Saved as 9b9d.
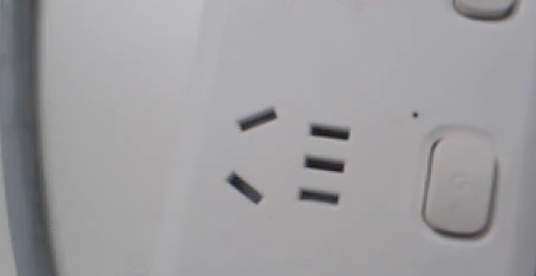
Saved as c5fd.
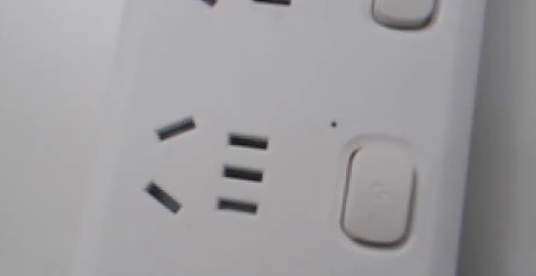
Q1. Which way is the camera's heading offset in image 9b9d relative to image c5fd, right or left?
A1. left

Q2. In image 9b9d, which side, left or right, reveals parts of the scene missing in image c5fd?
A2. left

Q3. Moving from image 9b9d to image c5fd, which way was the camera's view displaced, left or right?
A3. right

